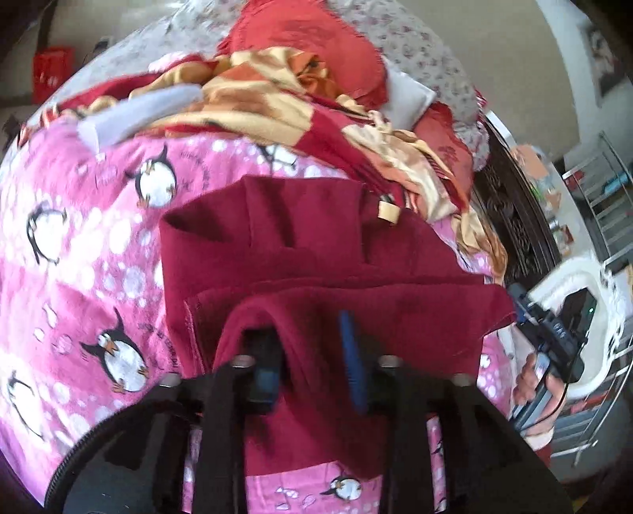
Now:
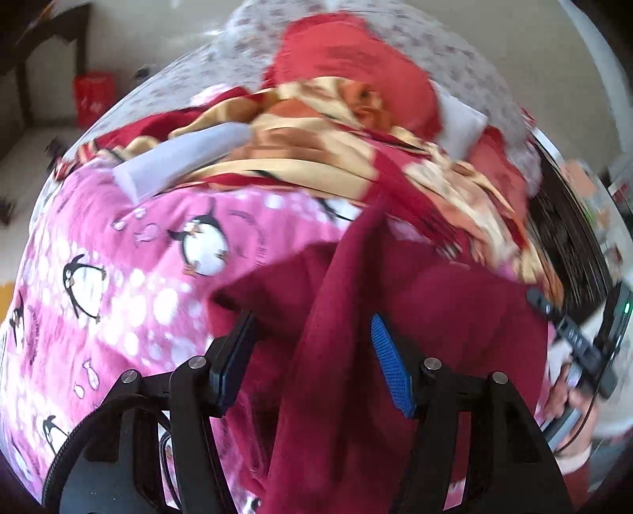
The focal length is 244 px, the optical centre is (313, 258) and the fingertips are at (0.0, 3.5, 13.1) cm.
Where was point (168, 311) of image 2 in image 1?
[122, 241]
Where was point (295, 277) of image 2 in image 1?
[235, 200]
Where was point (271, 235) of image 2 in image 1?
[215, 172]
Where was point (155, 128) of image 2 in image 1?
[115, 89]
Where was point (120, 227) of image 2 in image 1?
[83, 171]
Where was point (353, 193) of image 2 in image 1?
[290, 141]
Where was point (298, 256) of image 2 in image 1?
[237, 182]
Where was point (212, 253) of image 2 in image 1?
[163, 188]
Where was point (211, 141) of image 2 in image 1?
[166, 99]
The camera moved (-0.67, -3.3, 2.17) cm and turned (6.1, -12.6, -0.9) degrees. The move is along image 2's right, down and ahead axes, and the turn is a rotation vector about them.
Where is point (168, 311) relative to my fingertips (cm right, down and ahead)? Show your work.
In image 1: (122, 241)
Lens distortion: too large to triangulate
Depth by eye ~ 13.9 cm
Right of the camera ~ -9.6 cm
Down from the camera ~ 3.5 cm
Offset = (right, down, depth) - fingertips = (-9.6, 3.5, 13.9) - (0.0, 3.5, 13.1) = (-9.6, 0.0, 0.8) cm
Between the fingers? no
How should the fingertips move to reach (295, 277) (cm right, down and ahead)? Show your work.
In image 1: (235, 200)
Lens distortion: small
With the camera's turn undone = (235, 200) rotated by (-6.1, 12.6, 0.9) degrees = (293, 228)
Parallax in y = 228 - 277 = -49 px
Pixels from centre = 228 - 258 = -30 px
Depth = (focal length * move down - pixels from centre * move ahead) / parallax = (244 * (-3.3) - (-30) * 2.17) / (-49) = (-805.2 - (-65.1)) / (-49) = -740.1 / (-49) = 15.1 cm
Right of the camera = (x - centre x) * depth / focal length = (295 - 313) * 15.1 / 244 = -1.1 cm
Down from the camera = (y - centre y) * depth / focal length = (277 - 258) * 15.1 / 244 = 1.2 cm
Offset = (right, down, depth) - fingertips = (-1.1, 1.2, 15.1) - (0.0, 3.5, 13.1) = (-1.1, -2.3, 2.0) cm
Between the fingers? no
